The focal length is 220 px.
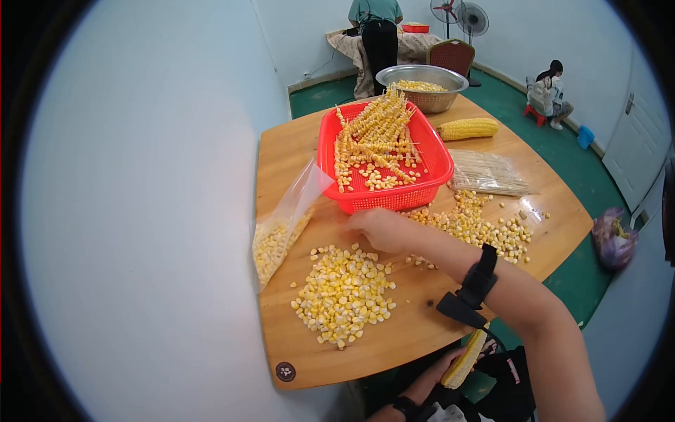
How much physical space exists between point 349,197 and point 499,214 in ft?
1.00

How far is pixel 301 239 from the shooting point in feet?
1.33

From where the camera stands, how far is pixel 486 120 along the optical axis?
0.47 metres

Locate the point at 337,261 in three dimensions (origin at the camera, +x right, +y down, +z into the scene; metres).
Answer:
(-0.022, 0.080, 0.348)

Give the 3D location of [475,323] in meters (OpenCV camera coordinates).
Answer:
(0.161, 0.144, 0.221)

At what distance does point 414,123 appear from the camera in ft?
1.58

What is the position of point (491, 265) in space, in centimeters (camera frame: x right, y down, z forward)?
(16.7, 6.3, 21.4)

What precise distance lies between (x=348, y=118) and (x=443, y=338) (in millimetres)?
530

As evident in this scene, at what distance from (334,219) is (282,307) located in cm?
20.3

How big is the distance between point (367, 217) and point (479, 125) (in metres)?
0.43

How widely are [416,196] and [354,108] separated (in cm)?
30.0

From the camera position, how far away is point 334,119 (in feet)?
1.74

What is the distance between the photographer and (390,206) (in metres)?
0.39

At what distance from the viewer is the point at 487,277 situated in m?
0.20

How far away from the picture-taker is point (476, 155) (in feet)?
1.43

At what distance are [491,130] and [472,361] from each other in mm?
603

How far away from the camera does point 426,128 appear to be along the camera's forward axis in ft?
1.40

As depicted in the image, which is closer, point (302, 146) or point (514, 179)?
point (514, 179)

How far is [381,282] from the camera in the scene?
318 millimetres
